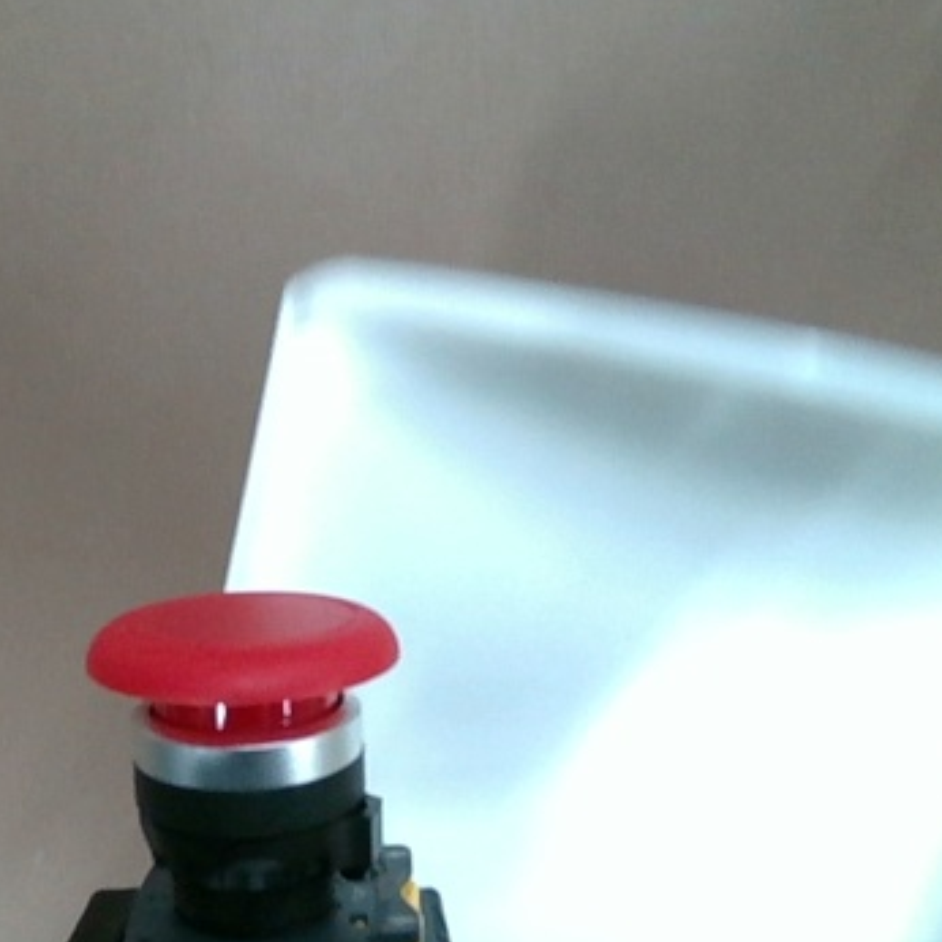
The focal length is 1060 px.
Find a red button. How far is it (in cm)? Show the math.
Location: (232, 665)
Endpoints: (88, 668), (385, 668)
Apparent size = 385 - 88 = 297 px
True size ~ 3.7 cm
Distance from the camera = focal length * true size / apparent size = 1060 * 3.7 / 297 = 13.2 cm
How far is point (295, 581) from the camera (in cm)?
31.4
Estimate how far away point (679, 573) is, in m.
0.303
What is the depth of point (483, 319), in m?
0.326
